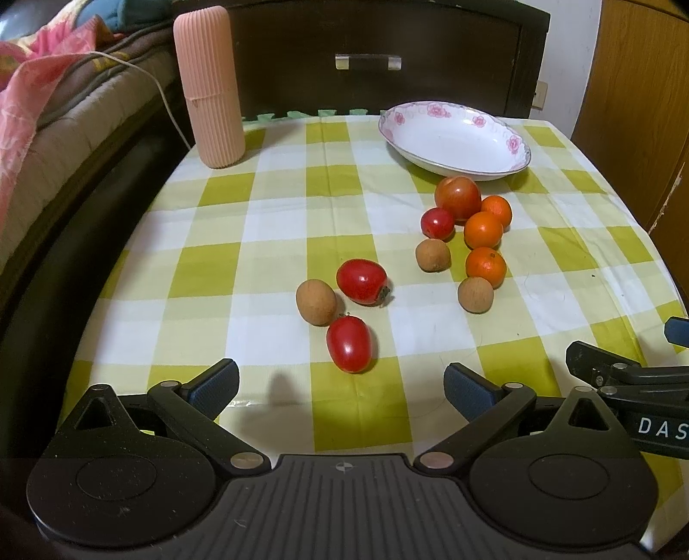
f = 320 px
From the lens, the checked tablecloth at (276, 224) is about 280 mm away.
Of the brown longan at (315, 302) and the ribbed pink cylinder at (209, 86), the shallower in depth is the brown longan.
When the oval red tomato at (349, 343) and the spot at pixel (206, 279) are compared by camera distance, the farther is the spot at pixel (206, 279).
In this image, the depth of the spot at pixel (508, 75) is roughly 369 mm.
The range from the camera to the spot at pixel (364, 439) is 170 mm.
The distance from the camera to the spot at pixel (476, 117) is 366 mm.
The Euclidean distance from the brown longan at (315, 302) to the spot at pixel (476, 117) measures 354 mm.
